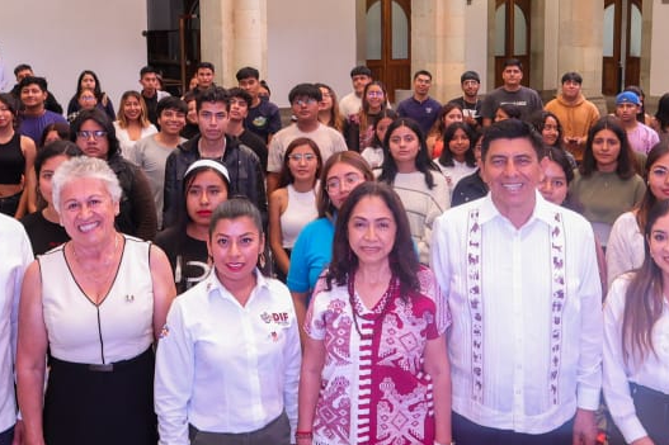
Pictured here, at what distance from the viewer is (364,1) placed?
1585 cm

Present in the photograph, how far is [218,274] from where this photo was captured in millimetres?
2616

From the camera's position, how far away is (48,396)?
2.69m

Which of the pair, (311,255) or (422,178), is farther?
(422,178)

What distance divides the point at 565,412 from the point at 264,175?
129 inches

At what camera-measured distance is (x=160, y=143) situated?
5.41 m

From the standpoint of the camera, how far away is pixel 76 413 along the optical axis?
2.65 meters

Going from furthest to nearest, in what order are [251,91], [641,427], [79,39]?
[79,39] > [251,91] > [641,427]

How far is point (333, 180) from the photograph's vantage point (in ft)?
11.8

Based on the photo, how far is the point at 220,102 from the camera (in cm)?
476

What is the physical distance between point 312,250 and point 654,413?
1383 millimetres

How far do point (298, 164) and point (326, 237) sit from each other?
927 millimetres

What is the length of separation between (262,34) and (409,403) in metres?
8.68

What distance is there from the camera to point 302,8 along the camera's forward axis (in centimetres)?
1531

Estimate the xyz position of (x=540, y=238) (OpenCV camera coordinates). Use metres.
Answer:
(0.58, 0.05, 2.58)

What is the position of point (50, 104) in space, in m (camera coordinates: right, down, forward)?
(-2.74, -1.15, 9.33)

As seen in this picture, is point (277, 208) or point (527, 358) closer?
point (527, 358)

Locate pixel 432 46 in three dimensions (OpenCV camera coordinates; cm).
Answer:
(133, -238, 1248)

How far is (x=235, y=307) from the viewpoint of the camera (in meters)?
2.60

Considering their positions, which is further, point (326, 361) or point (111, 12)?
point (111, 12)

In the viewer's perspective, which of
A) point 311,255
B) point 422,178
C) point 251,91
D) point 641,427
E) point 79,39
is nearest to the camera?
point 641,427

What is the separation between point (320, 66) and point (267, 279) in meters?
13.2

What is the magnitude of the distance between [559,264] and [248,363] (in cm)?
91
